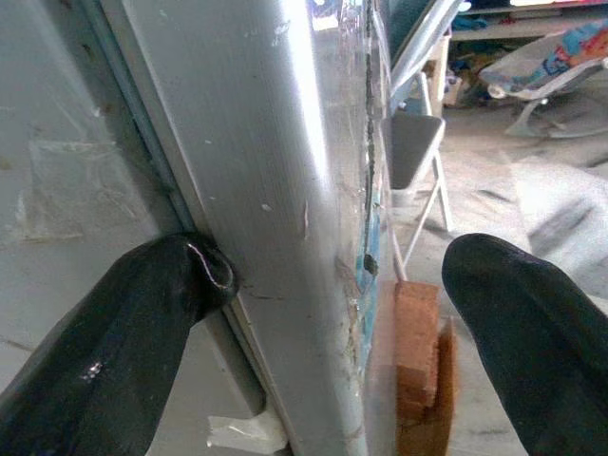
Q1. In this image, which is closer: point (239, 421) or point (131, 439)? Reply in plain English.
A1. That's point (131, 439).

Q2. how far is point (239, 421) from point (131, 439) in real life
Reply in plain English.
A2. Just about 8.7 cm.

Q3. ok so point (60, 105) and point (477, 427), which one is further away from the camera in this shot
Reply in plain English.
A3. Point (477, 427) lies farther out.

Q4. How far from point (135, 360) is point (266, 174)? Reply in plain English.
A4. About 4.0 cm apart.

